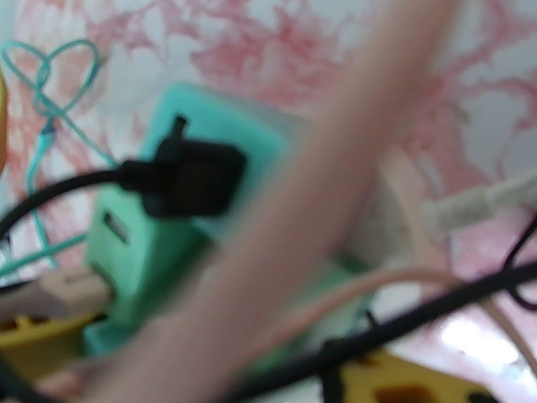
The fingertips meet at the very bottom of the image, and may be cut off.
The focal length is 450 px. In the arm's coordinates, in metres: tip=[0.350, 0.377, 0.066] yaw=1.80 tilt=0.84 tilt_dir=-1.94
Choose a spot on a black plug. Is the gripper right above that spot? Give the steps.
Black plug: at (202, 174)
Where the gripper would land: (410, 279)
Error right in the image ~ -0.007 m
Error up in the image ~ 0.044 m
Image right, in the arm's axes = (cos(yaw), sin(yaw)) = (cos(1.80), sin(1.80)) = (-0.227, 0.974)
Image up, in the arm's axes = (-sin(yaw), cos(yaw)) = (-0.974, -0.227)
Move = error right * image right + error up * image up = -0.007 * (-0.227, 0.974) + 0.044 * (-0.974, -0.227) = (-0.041, -0.017) m
New position = tip + move = (0.350, 0.377) + (-0.041, -0.017) = (0.309, 0.360) m
Length of the move = sqrt((-0.041)**2 + (-0.017)**2) = 0.044 m
Lined up (within 0.02 m)? 0.044 >= 0.02, so no
